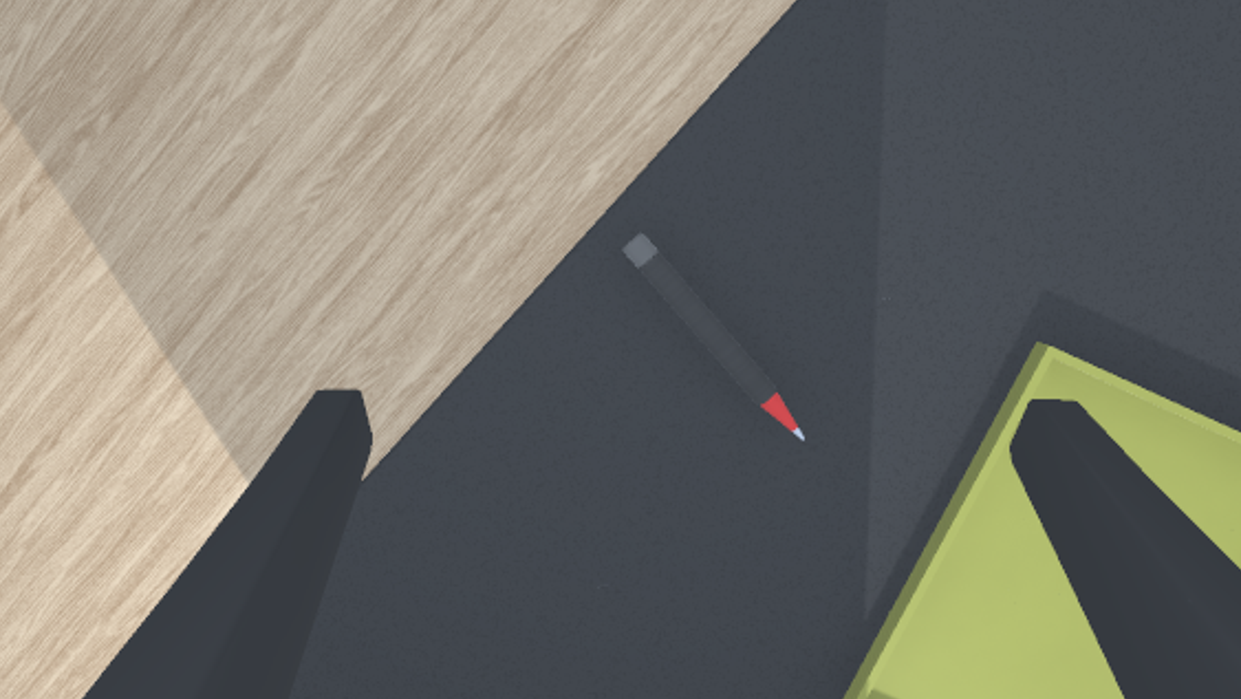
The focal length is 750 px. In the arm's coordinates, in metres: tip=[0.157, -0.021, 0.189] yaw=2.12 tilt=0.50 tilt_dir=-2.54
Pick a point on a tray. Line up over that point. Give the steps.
Tray: at (1015, 627)
Going straight down, the gripper lands at: (661, 277)
Gap right in the image ≈ 0.180 m
Gap up in the image ≈ -0.175 m
Image right, in the arm's axes = (cos(yaw), sin(yaw)) = (cos(2.12), sin(2.12)) = (-0.522, 0.853)
Image up, in the arm's axes = (-sin(yaw), cos(yaw)) = (-0.853, -0.522)
Move = gap right × image right + gap up × image up = 0.180 × (-0.522, 0.853) + (-0.175) × (-0.853, -0.522) = (0.055, 0.245) m
New position = tip + move = (0.157, -0.021) + (0.055, 0.245) = (0.212, 0.224) m
Distance to move = √(0.055² + 0.245²) = 0.251 m
Lined up before moving (within 0.02 m)? 0.251 ≥ 0.02, so no
